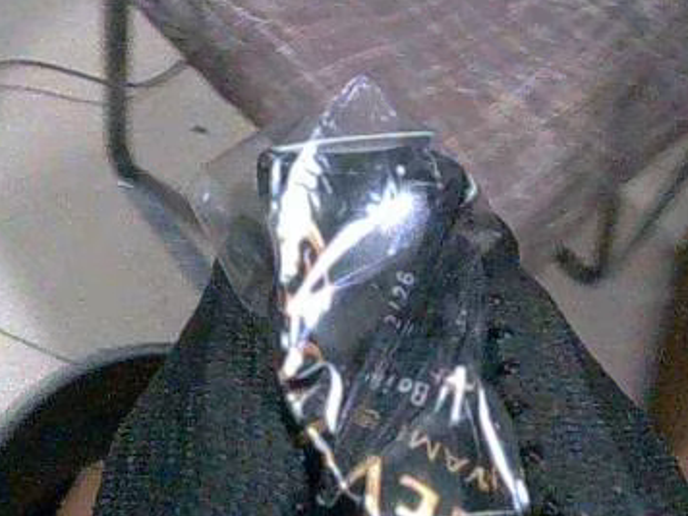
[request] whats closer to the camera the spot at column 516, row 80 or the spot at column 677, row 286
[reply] Of the spot at column 516, row 80 and the spot at column 677, row 286, the shallower in depth is the spot at column 516, row 80.
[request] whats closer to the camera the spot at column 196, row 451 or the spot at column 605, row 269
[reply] Of the spot at column 196, row 451 and the spot at column 605, row 269, the shallower in depth is the spot at column 196, row 451.
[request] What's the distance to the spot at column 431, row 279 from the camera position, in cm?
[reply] The photo places the spot at column 431, row 279 at a depth of 7.2 cm.
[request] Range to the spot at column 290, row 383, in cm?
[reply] In camera coordinates, the spot at column 290, row 383 has a depth of 6.5 cm.
